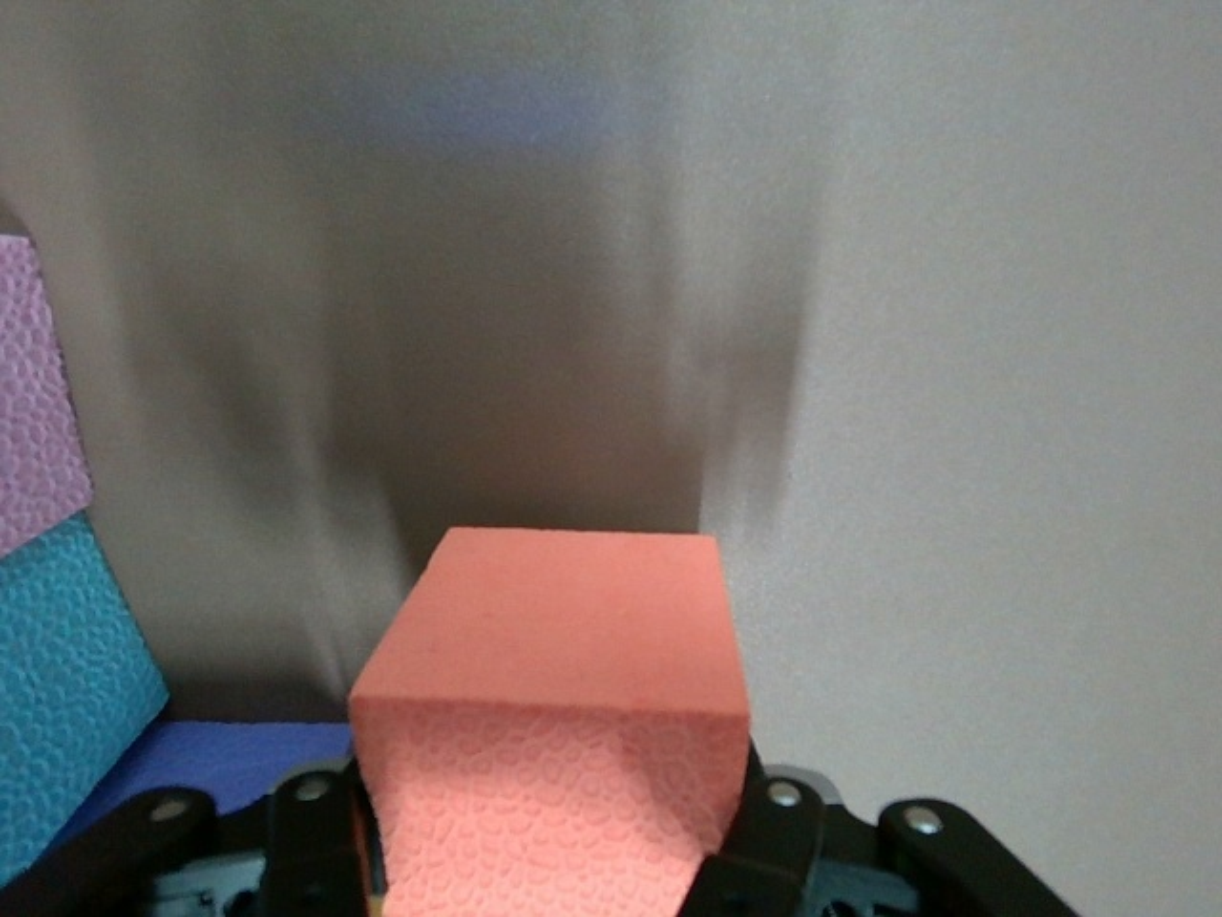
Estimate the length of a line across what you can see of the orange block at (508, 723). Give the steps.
True size ≈ 5.9 cm
Endpoints: (352, 723), (747, 723)
Size in pixels = 747 - 352 = 395 px
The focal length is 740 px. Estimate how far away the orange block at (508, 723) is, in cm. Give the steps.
Distance = focal length * true size / size in pixels = 740 * 5.9 / 395 = 11.1 cm
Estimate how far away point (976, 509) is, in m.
0.174
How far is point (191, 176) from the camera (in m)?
0.146
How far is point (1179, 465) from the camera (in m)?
0.171
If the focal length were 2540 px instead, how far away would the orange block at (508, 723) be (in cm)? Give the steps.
Distance = focal length * true size / size in pixels = 2540 * 5.9 / 395 = 37.9 cm
